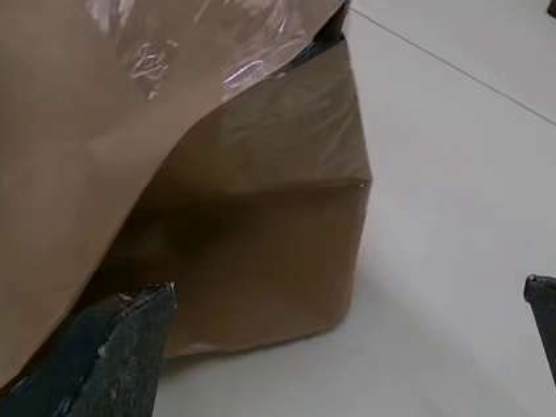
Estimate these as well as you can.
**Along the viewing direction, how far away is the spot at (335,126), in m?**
0.132 m, roughly.

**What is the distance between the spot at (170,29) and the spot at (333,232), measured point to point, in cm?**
~7.0 cm

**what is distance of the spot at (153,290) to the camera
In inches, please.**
Depth: 3.9 in.

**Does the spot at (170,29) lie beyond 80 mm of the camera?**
Yes

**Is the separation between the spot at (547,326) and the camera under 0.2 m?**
Yes

